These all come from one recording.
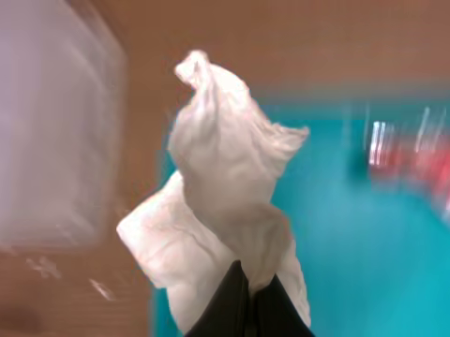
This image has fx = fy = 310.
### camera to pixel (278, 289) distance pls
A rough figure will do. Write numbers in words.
Seventy-three millimetres

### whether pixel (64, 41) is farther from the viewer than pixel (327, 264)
Yes

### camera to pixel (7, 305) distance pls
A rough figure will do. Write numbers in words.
Two hundred fifty-one millimetres

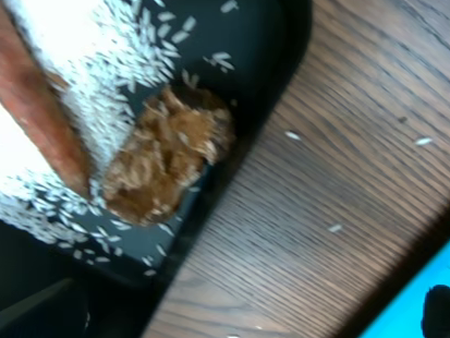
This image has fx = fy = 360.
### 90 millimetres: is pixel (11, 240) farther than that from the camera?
Yes

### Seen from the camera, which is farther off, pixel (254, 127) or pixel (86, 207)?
Pixel (86, 207)

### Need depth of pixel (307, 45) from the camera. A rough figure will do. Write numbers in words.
One hundred forty-two millimetres

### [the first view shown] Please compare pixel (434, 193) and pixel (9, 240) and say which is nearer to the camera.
Pixel (434, 193)

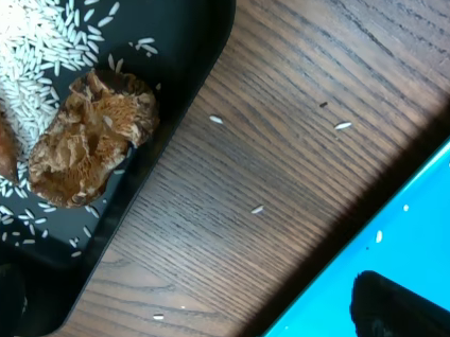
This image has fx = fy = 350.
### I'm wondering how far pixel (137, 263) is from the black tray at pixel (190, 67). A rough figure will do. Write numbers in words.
One hundred eleven millimetres

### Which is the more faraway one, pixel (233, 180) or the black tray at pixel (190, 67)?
Pixel (233, 180)

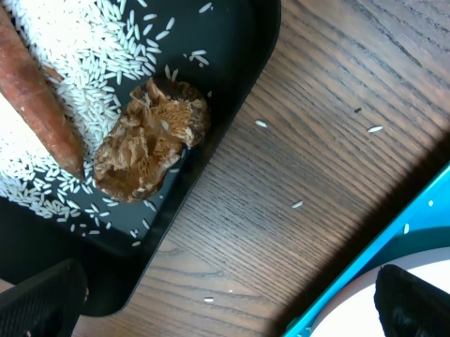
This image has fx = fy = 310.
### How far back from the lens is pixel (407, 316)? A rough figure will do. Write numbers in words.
Seventy-nine millimetres

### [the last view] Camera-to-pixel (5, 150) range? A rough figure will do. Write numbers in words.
One hundred seventy-seven millimetres

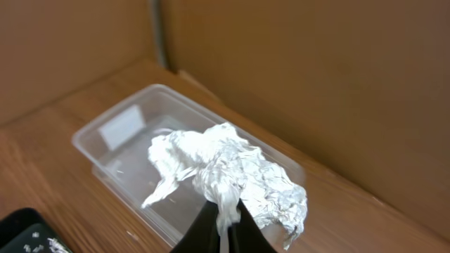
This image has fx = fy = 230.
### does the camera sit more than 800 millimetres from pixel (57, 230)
No

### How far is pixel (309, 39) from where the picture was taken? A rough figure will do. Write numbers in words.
Three hundred seventy-two millimetres

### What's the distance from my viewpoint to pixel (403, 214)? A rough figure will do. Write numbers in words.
Four hundred eleven millimetres

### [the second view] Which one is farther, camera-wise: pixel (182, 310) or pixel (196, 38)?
Pixel (182, 310)

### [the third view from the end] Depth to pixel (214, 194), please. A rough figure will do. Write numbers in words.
One hundred seventy-two millimetres

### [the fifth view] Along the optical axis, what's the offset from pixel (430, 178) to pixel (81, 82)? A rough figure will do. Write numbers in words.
Two hundred thirty millimetres

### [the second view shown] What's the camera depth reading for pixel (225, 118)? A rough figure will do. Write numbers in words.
One hundred forty millimetres

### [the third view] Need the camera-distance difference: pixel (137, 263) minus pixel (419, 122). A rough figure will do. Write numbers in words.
Thirty-two millimetres

